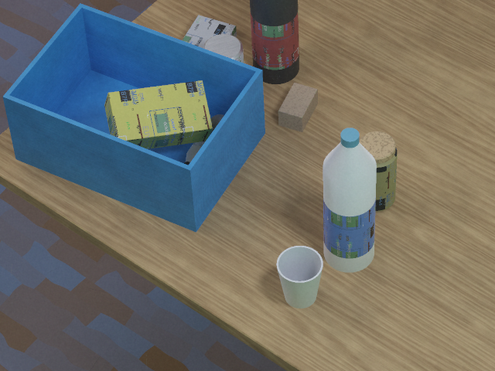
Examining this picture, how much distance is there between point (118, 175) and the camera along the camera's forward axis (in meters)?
3.199

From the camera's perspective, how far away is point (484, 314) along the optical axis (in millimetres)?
3072

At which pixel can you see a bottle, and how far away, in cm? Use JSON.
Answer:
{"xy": [349, 204], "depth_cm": 299.6}

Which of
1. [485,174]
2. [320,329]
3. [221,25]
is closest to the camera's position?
[320,329]

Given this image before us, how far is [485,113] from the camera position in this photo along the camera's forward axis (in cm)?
336.2

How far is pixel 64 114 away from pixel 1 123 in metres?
0.952

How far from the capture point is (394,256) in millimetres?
3157

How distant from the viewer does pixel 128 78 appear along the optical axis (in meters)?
3.425

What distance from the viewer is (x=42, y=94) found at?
10.887 feet

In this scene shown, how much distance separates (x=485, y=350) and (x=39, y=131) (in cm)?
87.2

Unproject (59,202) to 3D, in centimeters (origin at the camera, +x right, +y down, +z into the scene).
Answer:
(-33.8, 3.1, 326.3)

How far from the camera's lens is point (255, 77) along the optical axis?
320.9 centimetres

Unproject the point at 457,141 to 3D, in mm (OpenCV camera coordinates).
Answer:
(384, -81, 3321)

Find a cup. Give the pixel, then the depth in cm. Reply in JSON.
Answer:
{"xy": [300, 275], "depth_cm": 311.2}

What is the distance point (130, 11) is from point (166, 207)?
143.2 centimetres

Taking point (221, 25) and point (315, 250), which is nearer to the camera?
point (315, 250)

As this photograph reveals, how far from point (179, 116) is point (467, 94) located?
56.0 centimetres

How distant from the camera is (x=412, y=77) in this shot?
3.426 metres

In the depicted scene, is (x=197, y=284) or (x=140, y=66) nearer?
(x=197, y=284)
